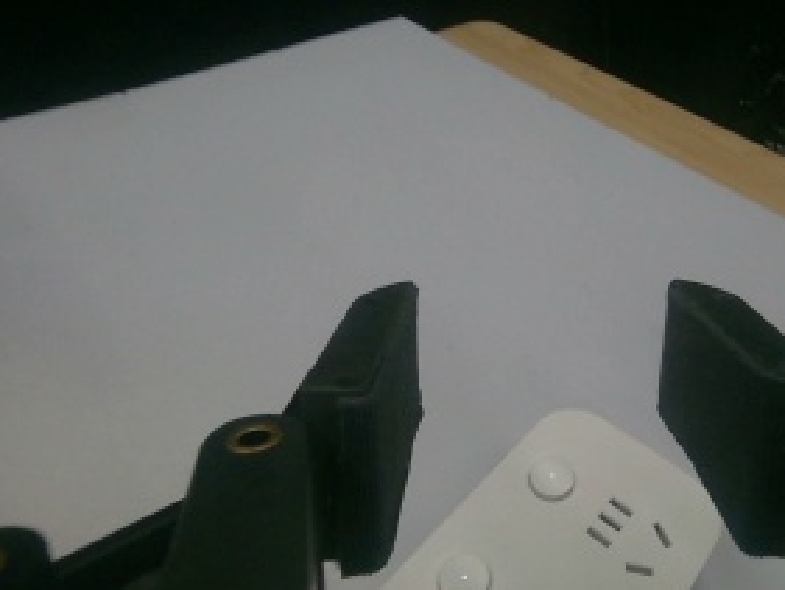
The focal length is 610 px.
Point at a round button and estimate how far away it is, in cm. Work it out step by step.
Position in the image: (462, 577)
Edge pixels: (439, 589), (487, 573)
Span in pixels = sqrt((487 - 439)**2 + (589 - 573)**2) = 51 px
Real span ~ 1.4 cm
Depth = focal length * real span / span in pixels = 610 * 1.4 / 51 = 16.7 cm
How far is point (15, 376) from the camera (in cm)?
26.3
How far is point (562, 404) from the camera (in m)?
0.26
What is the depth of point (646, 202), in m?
0.37
